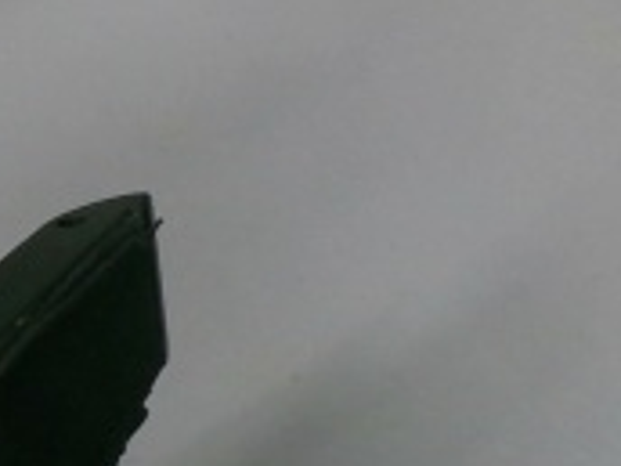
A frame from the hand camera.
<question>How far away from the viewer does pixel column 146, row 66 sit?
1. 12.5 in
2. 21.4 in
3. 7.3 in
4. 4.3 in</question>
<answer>3</answer>
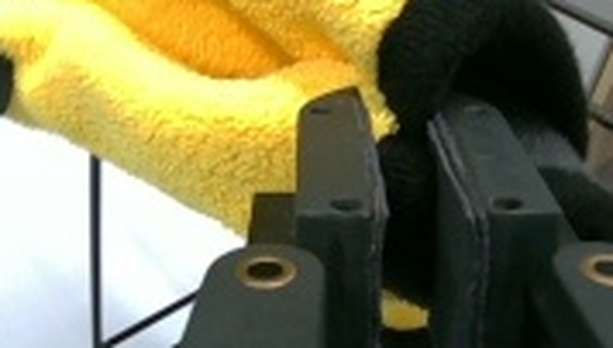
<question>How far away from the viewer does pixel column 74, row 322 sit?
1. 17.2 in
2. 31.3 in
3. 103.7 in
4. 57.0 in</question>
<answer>1</answer>
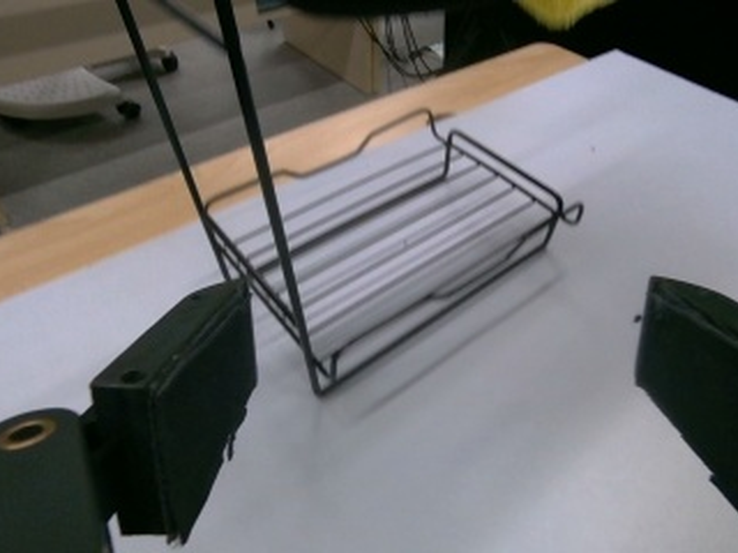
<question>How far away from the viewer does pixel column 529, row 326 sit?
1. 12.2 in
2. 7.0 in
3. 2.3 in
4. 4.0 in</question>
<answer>1</answer>
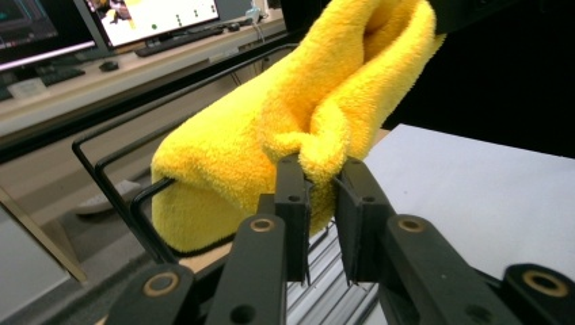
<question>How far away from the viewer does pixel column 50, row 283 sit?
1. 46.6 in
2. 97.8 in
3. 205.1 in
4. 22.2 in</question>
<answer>1</answer>
